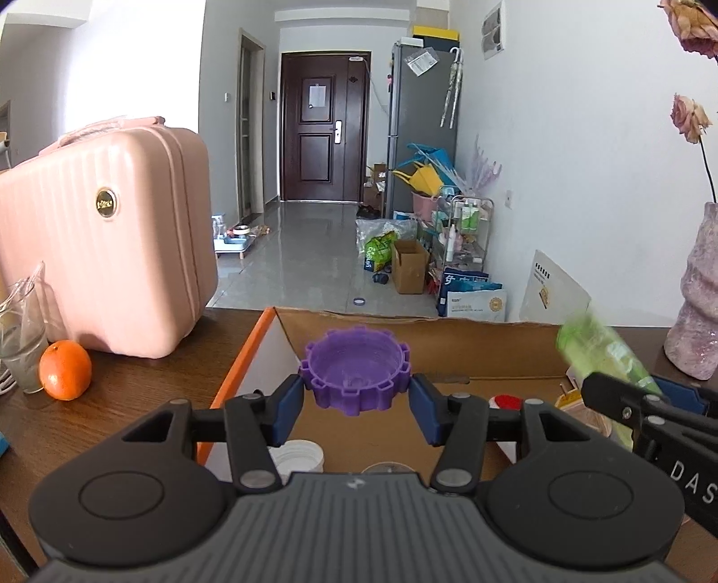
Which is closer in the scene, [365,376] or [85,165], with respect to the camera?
[365,376]

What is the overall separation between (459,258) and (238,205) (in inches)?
90.49

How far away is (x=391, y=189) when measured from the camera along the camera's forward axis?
2.743 meters

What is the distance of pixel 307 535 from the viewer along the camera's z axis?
0.143 ft

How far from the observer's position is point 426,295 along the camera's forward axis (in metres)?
2.104

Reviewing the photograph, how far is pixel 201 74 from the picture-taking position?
6.209 ft

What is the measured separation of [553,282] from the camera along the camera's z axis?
1090mm

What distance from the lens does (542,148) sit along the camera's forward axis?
115.1 centimetres

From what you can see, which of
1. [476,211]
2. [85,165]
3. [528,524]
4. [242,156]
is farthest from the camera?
[242,156]

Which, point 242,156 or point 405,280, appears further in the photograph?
point 242,156

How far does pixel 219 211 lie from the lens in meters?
2.726

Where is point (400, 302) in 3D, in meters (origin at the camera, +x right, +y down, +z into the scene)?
(0.263, 0.020, 2.049)

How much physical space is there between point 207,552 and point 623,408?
0.507 ft

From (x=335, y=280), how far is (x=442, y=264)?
77.3 centimetres

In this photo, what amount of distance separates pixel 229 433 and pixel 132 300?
25.9 centimetres

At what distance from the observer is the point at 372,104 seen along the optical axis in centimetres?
382.8

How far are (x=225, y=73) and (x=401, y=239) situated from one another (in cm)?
213.3

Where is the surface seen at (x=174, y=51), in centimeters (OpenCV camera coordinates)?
(-137.5, -186.7, 172.4)

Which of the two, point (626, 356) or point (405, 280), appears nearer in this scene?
point (626, 356)

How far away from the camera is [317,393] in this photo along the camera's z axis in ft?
0.464

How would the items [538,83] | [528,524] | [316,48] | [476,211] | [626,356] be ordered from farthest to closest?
1. [316,48]
2. [476,211]
3. [538,83]
4. [626,356]
5. [528,524]

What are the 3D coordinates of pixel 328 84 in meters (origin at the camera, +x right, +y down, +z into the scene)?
(-0.374, -2.801, 3.721)

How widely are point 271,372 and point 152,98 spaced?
9.024 feet
